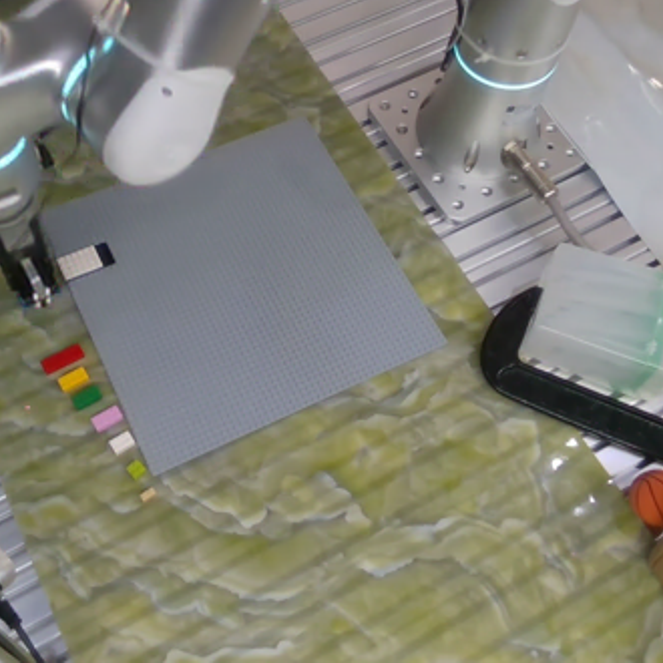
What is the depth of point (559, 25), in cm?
100.3
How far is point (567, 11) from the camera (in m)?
0.99
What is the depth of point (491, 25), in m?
1.01
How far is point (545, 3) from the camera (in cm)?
96.2
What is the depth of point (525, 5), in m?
0.97
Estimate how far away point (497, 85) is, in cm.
107.9
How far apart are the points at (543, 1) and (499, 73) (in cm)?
11.6
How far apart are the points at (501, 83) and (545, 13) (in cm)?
11.3
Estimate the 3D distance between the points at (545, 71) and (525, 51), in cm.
6.1
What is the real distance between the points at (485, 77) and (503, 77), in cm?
2.1
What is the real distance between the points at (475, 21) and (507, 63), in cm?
6.0
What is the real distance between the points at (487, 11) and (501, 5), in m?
0.02
